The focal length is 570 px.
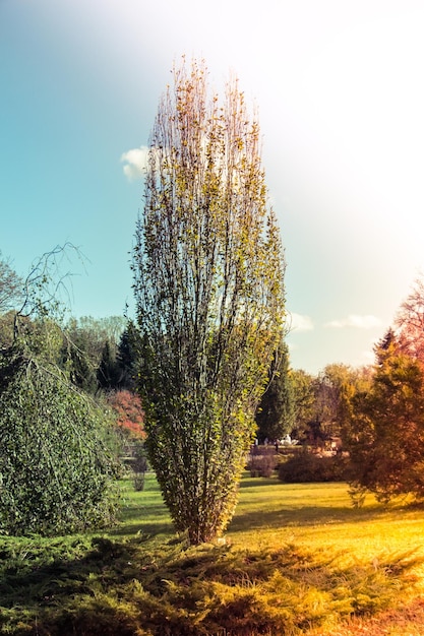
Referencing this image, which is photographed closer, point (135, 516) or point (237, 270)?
point (237, 270)

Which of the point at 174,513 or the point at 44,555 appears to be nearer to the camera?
the point at 44,555

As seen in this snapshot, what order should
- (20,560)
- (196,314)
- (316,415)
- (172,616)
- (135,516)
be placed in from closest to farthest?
(172,616), (20,560), (196,314), (135,516), (316,415)

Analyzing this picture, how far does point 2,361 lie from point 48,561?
1.89 meters

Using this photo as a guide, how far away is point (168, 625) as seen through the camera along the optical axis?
4.29 meters

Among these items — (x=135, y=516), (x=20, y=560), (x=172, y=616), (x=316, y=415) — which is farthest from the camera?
(x=316, y=415)

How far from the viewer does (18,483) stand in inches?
214

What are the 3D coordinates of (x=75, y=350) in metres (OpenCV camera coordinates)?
(-1.45, 0.34, 6.08)

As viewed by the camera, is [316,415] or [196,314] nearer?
[196,314]

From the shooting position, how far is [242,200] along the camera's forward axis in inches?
316

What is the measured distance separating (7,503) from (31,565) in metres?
0.61

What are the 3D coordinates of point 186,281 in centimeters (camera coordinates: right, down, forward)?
(-34, -49, 775)

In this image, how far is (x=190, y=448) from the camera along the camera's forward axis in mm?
7504

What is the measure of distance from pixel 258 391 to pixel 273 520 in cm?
500

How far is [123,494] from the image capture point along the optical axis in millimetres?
6105

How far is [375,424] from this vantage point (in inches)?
484

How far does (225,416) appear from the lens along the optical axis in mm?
7637

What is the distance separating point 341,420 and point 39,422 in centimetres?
1379

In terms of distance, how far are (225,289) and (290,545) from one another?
11.3 ft

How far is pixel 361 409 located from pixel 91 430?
28.3ft

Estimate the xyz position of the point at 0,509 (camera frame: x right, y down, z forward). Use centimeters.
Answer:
(-200, 181, 540)

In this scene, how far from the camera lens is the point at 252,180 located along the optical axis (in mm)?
8117

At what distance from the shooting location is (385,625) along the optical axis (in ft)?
15.5
